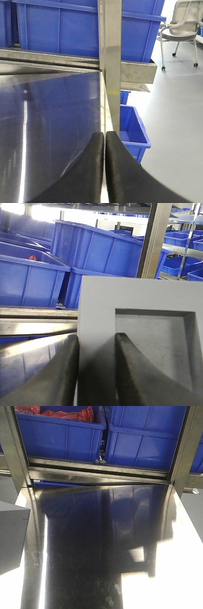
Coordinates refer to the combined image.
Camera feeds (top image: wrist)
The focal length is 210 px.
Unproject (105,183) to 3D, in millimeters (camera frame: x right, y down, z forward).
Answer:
(2, 46, 120)

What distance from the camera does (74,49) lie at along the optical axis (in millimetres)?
702

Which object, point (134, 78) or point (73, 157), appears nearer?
point (73, 157)

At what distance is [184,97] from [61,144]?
2.02 meters

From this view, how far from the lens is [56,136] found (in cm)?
36.5

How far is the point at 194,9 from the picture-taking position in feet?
8.25

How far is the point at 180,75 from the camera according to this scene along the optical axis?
2678mm

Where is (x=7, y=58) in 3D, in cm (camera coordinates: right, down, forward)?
(-29.2, -13.6, 65.6)

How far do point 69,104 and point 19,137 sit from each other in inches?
5.42

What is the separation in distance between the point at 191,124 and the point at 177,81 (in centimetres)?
88.7

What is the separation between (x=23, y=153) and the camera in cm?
33.0

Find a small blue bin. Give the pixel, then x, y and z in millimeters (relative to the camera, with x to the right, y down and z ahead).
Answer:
(134, 127), at (184, 144, 1175)

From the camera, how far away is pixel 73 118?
414mm

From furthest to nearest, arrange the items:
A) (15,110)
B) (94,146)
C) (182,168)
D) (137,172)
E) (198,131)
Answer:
(198,131) > (182,168) > (15,110) > (94,146) > (137,172)

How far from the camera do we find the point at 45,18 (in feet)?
2.13

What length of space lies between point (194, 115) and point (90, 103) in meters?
1.62

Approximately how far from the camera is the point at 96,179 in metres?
0.07

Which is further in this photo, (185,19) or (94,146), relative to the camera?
(185,19)

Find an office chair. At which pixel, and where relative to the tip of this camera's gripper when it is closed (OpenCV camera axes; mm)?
(184, 21), offset (1017, -1010, 2434)
